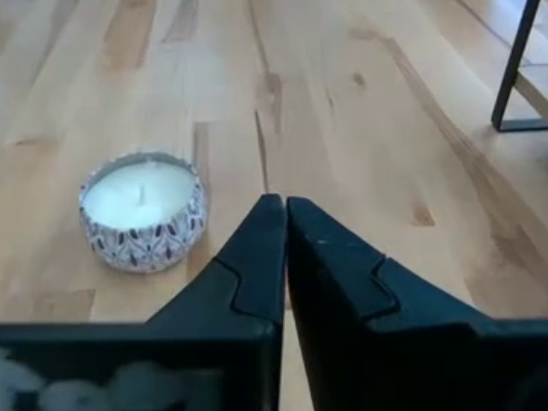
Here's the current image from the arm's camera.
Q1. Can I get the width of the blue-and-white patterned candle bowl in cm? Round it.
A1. 6 cm

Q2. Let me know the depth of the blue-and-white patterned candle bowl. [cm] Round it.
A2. 25 cm

